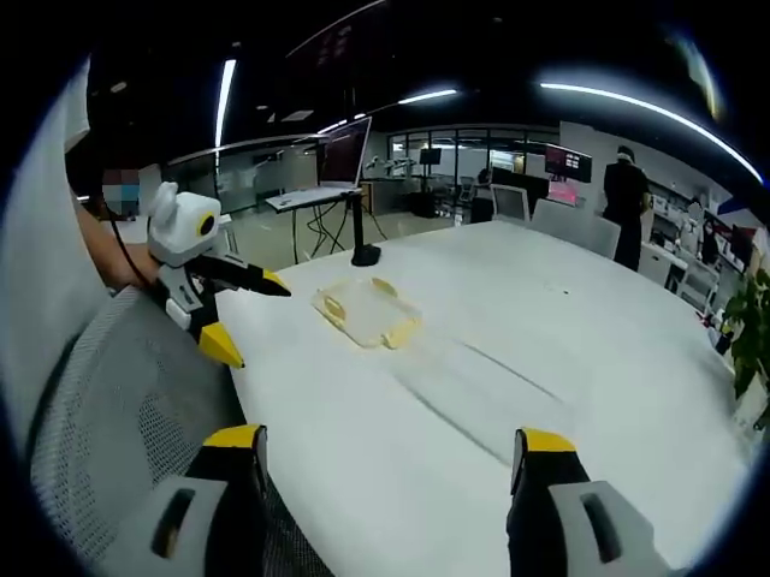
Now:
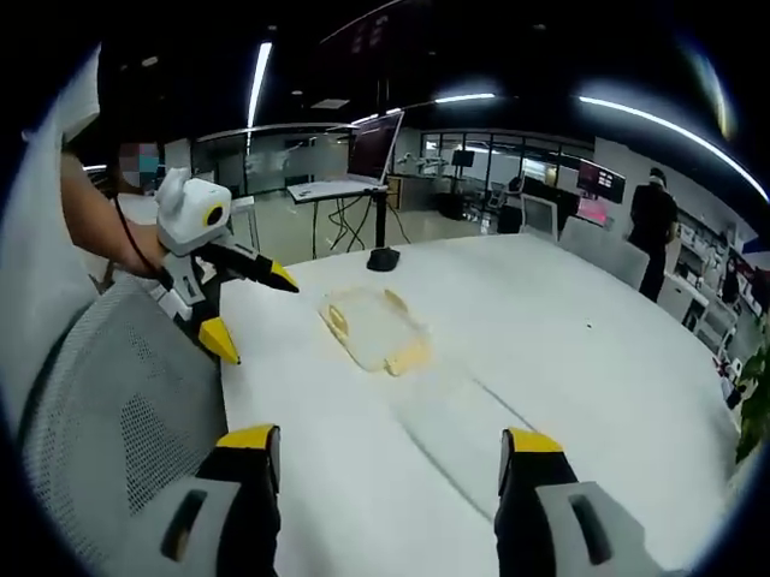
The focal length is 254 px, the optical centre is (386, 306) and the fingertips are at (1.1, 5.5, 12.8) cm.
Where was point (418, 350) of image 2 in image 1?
[411, 326]
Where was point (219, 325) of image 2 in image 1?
[219, 329]
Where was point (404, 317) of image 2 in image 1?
[394, 302]
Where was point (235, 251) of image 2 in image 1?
[226, 262]
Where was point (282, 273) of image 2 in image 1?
[273, 278]
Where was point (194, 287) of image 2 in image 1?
[191, 296]
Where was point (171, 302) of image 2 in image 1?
[171, 309]
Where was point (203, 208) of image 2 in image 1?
[197, 218]
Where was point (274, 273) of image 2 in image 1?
[266, 279]
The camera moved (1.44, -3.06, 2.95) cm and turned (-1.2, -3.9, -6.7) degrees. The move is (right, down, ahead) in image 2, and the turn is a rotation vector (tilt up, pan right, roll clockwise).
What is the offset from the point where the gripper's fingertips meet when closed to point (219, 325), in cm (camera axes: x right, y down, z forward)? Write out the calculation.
Match in image 1: (219, 329)
Lens distortion: too large to triangulate
Estimated depth: about 20.2 cm
Right of the camera: about -15.8 cm
Down from the camera: about 1.8 cm
From the fingertips = (right, down, depth) - fingertips = (-15.8, 1.8, 20.2) - (1.1, 5.5, 12.8) = (-16.9, -3.7, 7.4) cm
Would closing now pinch that exact spot? no
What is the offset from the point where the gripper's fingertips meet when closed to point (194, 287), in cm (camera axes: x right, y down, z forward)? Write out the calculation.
Match in image 1: (191, 296)
Lens distortion: too large to triangulate
Estimated depth: about 19.7 cm
Right of the camera: about -18.9 cm
Down from the camera: about -1.8 cm
From the fingertips = (right, down, depth) - fingertips = (-18.9, -1.8, 19.7) - (1.1, 5.5, 12.8) = (-20.0, -7.3, 6.9) cm
Would closing now pinch that exact spot? no
